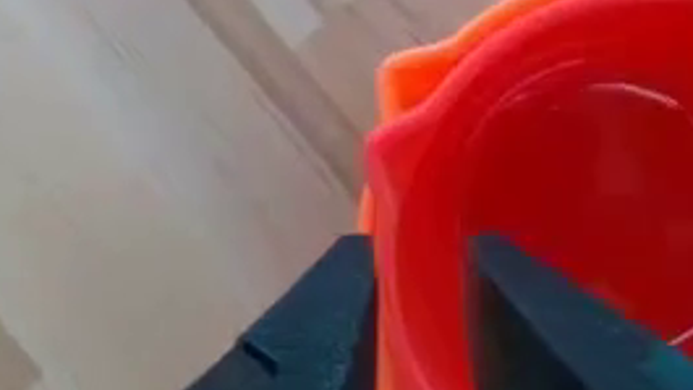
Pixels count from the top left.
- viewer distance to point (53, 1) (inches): 7
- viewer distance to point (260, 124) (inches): 7
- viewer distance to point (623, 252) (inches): 6
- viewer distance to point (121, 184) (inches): 8
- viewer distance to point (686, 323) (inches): 6
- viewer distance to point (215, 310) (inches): 8
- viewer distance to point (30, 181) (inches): 8
